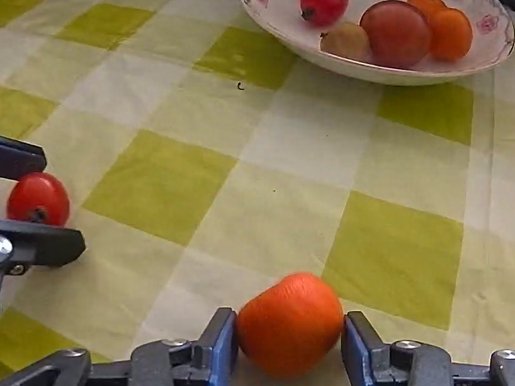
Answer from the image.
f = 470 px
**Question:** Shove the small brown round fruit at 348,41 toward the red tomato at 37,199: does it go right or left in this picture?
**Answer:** left

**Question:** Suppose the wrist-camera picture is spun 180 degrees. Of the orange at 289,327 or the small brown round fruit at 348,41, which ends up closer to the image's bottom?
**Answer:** the small brown round fruit

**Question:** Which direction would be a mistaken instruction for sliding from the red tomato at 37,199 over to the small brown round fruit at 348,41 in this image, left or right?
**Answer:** left

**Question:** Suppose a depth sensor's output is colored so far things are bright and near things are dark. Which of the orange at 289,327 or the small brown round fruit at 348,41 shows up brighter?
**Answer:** the small brown round fruit

